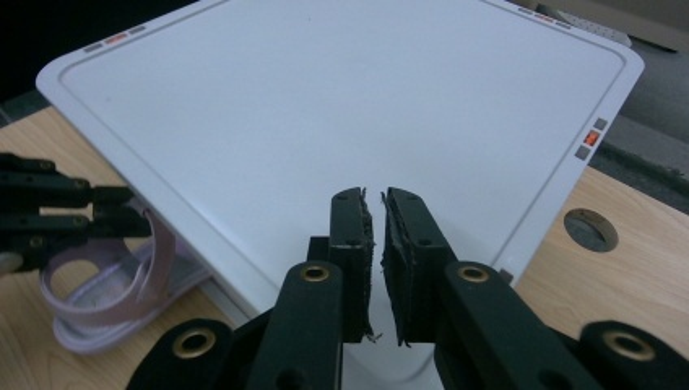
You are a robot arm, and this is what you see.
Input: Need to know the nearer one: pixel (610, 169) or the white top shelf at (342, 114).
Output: Looks like the white top shelf at (342, 114).
